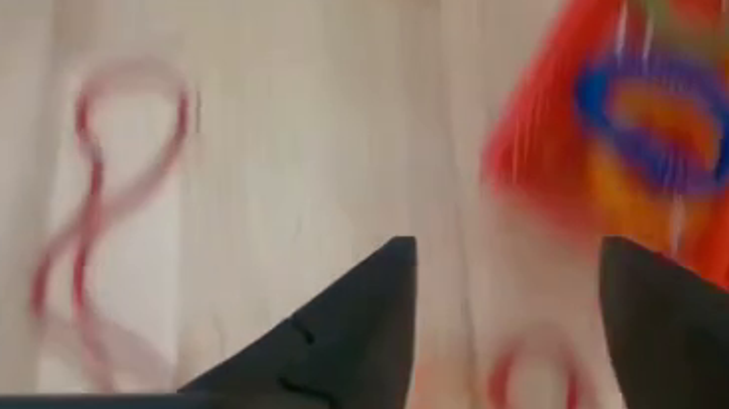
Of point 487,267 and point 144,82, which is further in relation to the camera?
point 144,82

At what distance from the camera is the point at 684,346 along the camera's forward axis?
2.92 inches

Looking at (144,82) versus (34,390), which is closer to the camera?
(34,390)

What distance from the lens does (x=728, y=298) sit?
77 mm

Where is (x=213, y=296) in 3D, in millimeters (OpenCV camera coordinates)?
(-48, 30, 223)

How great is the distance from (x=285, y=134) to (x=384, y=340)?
0.563ft

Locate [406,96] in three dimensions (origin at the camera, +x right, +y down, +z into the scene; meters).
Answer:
(0.016, -0.041, 0.241)

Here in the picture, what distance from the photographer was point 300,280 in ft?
0.731

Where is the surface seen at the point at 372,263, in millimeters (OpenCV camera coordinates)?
(2, 8, 94)

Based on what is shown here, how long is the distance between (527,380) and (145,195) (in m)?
0.143

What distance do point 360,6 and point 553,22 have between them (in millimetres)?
77

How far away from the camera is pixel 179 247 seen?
0.229 metres

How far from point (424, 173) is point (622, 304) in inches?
5.59

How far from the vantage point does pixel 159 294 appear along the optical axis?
0.738ft

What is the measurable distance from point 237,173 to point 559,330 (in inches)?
4.86

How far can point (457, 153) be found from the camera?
0.763 ft

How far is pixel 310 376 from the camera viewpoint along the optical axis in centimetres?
6.3

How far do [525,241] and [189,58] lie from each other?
142 mm

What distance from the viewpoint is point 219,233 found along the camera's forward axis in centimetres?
23.0

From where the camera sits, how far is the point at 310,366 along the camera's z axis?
65 mm
